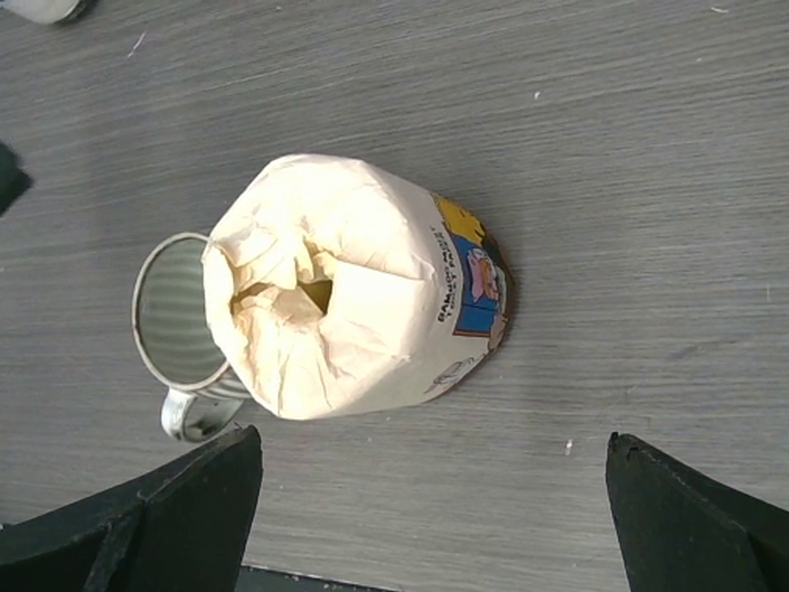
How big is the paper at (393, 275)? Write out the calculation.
Physical size ~ 14.3 cm
Opposite edges: (207, 298), (502, 262)
Size in the image = sqrt((502 - 207)**2 + (298 - 262)**2) = 297 px
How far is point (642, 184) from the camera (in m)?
0.311
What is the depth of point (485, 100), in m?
0.341
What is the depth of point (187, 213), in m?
0.424
